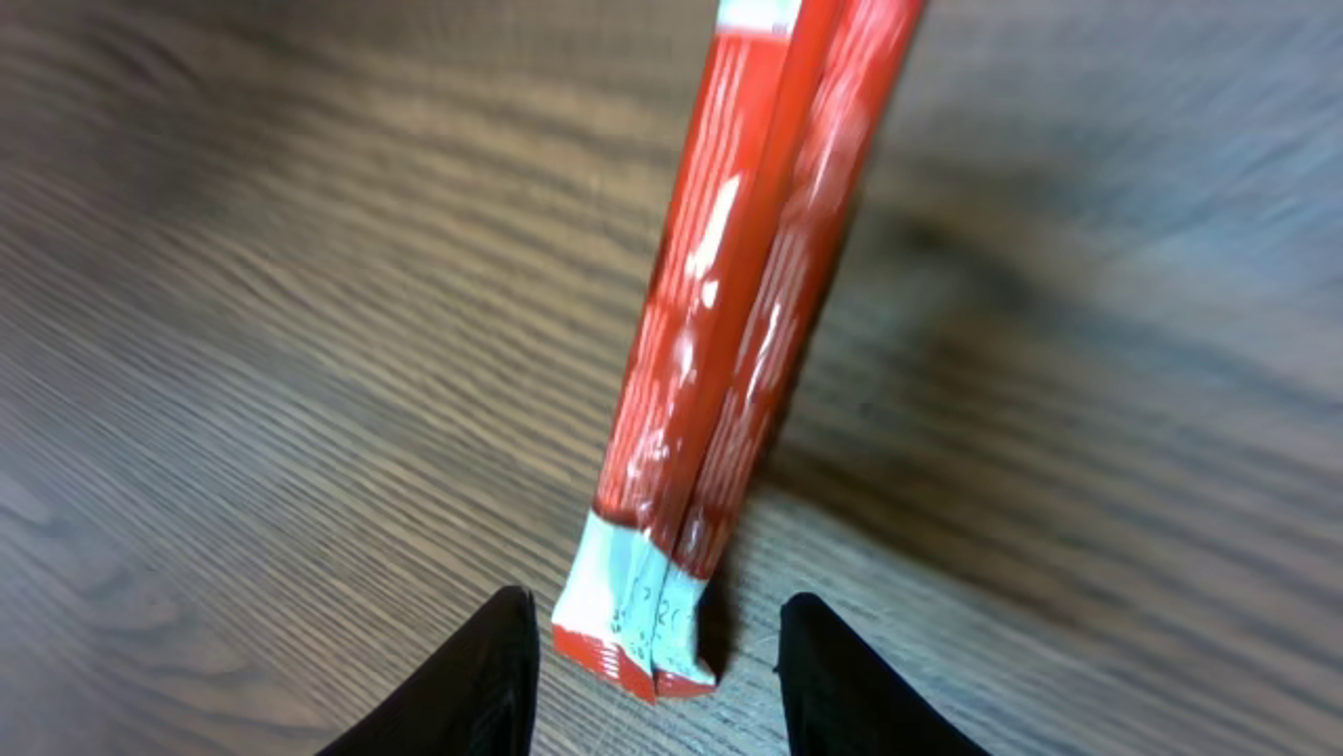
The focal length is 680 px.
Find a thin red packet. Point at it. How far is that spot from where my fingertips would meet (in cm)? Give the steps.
Where the fingertips would meet: pixel (664, 625), depth ≈ 9.5 cm
Thin red packet: pixel (804, 53), depth ≈ 9.9 cm
Ahead = object depth − fingertip depth = 9.9 − 9.5 = 0.4 cm
Right of the fingertips ≈ 2.0 cm
Down from the fingertips ≈ -8.2 cm
Distance = √(ahead² + right² + down²) = √(0.4² + 2.0² + (-8.2)²) = 8.4 cm
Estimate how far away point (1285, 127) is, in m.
0.084
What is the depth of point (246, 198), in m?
0.167
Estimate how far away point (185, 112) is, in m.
0.174
